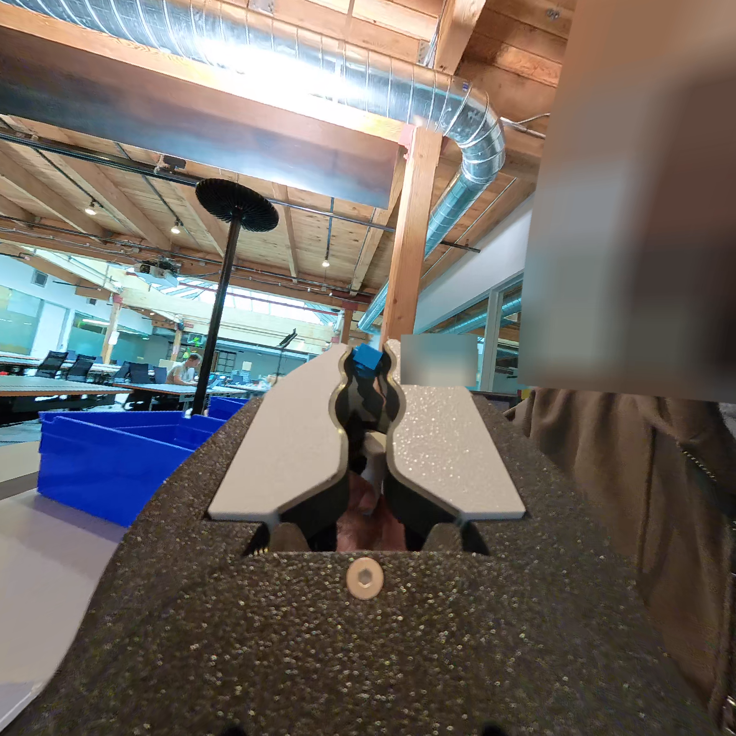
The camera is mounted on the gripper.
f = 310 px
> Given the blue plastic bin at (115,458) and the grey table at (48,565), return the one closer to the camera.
grey table
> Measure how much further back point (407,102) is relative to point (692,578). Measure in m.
1.47
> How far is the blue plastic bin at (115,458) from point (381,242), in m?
4.97
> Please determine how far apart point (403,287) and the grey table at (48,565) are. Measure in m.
1.90
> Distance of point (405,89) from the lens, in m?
1.64
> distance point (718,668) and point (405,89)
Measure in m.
2.21
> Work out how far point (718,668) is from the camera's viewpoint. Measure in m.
0.18
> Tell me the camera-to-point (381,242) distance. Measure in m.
4.84
